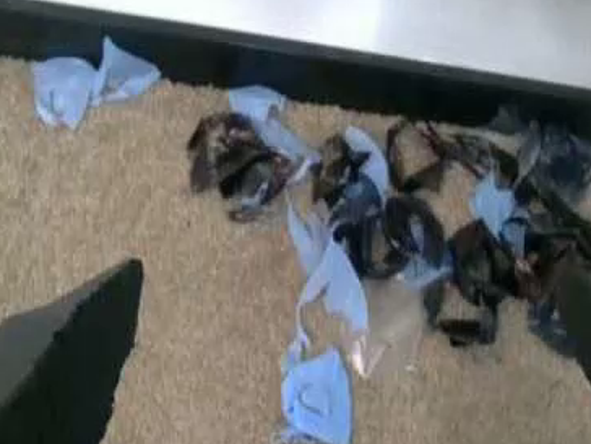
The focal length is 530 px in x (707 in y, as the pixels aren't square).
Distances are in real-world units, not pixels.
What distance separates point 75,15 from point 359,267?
11.23 inches

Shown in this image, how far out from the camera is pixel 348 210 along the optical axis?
434mm

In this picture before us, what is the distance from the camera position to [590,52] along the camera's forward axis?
0.459 metres

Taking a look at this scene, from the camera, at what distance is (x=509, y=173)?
481 mm

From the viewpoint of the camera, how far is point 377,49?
468 mm

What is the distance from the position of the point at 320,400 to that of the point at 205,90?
23.9 cm

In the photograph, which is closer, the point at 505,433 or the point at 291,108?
the point at 505,433

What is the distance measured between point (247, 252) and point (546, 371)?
258 mm

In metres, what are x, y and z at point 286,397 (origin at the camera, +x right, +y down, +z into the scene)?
(-0.006, 0.100, 0.390)

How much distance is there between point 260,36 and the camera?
0.464m

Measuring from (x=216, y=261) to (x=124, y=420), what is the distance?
0.118m

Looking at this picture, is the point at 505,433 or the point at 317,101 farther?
the point at 317,101

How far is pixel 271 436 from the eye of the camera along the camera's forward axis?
379 mm

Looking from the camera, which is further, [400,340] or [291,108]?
[291,108]

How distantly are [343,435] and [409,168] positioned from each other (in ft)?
0.654

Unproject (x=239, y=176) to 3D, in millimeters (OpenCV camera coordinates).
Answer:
(-47, -28, 459)

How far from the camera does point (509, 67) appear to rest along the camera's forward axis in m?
0.474

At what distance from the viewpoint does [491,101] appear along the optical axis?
0.490 metres

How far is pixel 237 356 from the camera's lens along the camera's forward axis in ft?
1.314

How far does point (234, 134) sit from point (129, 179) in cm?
9.5

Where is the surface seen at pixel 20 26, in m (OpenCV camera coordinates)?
(-0.234, -0.123, 0.461)
